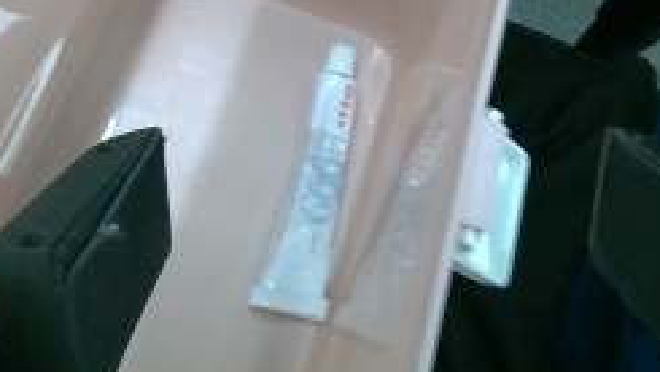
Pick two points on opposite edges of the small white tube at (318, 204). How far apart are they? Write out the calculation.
Real size: about 10.9 cm
Edge pixels: (286, 310), (355, 86)
Apparent size = sqrt((355 - 286)^2 + (310 - 86)^2) = 234 px
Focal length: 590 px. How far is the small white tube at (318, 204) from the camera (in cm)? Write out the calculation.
Depth = focal length * real size / apparent size = 590 * 10.9 / 234 = 27.5 cm
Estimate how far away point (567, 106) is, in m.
0.382
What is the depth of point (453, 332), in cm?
33.3
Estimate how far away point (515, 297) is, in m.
0.343
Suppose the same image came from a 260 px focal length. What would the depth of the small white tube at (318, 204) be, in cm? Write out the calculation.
Depth = focal length * real size / apparent size = 260 * 10.9 / 234 = 12.1 cm
